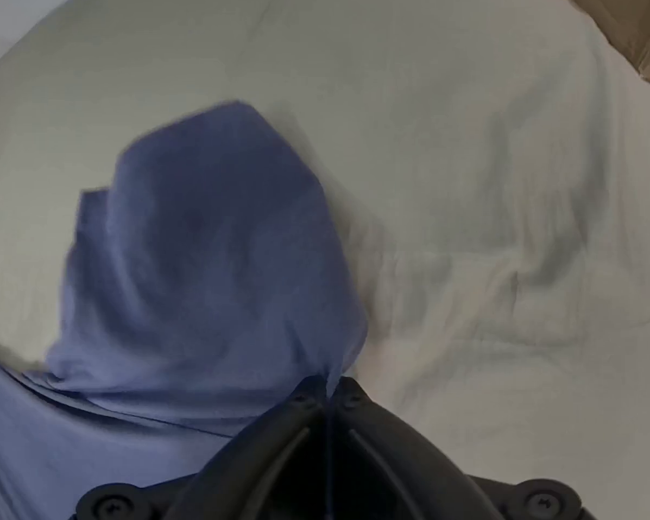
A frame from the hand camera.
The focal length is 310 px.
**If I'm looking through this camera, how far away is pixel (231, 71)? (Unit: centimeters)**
About 18.6 cm

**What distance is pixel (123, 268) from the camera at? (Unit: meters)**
About 0.146 m

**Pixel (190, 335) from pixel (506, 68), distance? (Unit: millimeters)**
About 262 mm

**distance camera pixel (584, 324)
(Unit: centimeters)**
About 12.0 cm

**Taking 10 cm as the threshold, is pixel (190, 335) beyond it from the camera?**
Yep

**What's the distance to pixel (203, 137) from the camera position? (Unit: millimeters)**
About 164 mm

